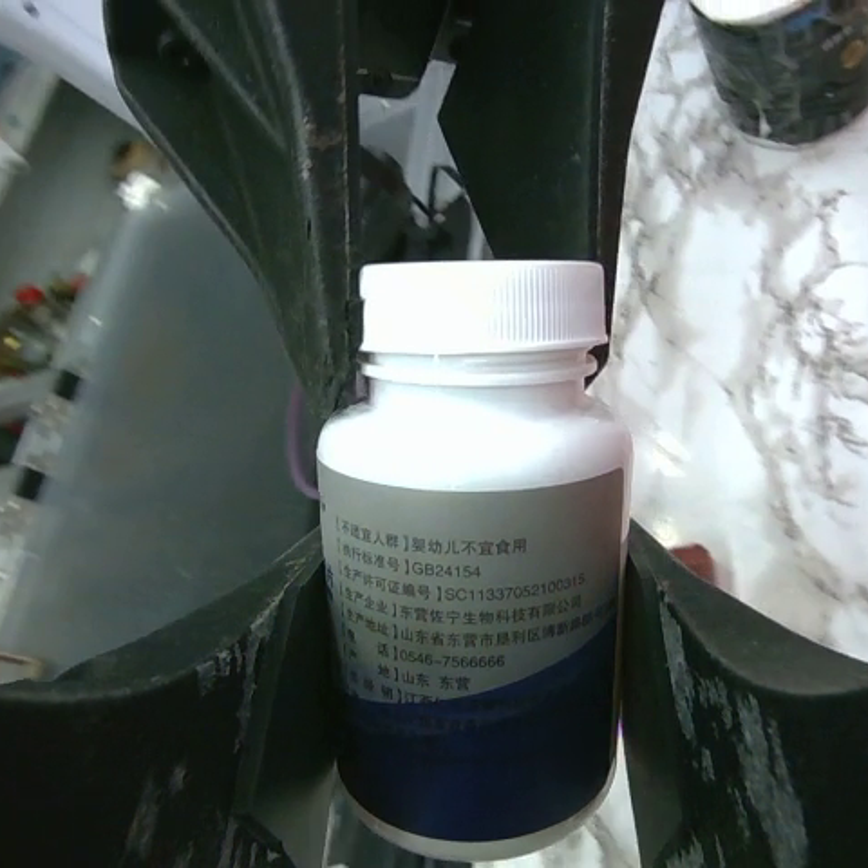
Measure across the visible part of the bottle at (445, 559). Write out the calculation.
Actual size ≈ 4.5 cm
Endpoints: (326, 559), (624, 559)
Size in pixels = 624 - 326 = 298 px
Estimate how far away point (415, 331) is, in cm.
9.2
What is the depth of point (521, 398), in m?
0.10
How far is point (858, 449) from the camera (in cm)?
36.0
